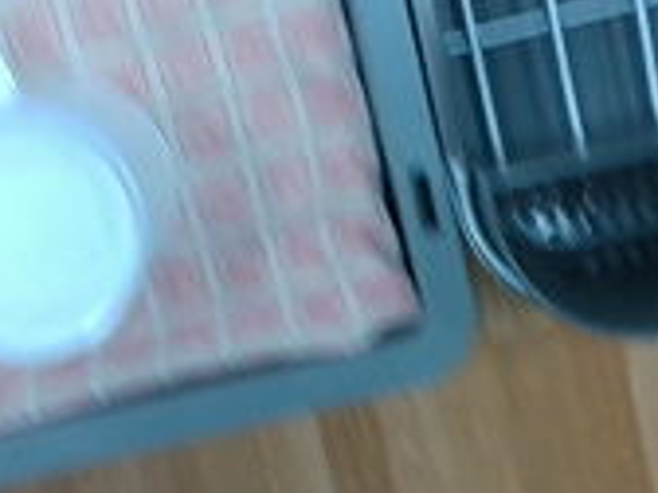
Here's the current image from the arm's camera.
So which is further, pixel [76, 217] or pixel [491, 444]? Pixel [491, 444].
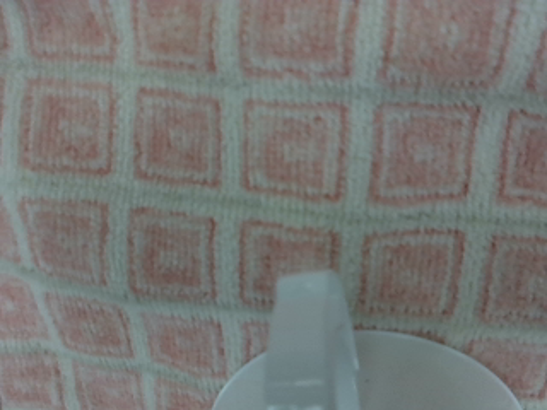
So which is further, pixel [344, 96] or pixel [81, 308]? Pixel [81, 308].
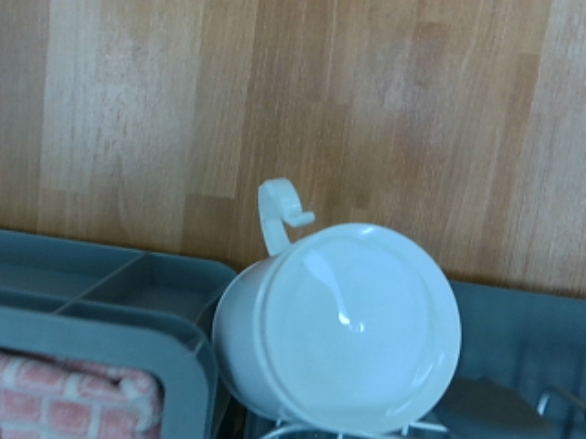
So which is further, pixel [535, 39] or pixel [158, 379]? Pixel [535, 39].
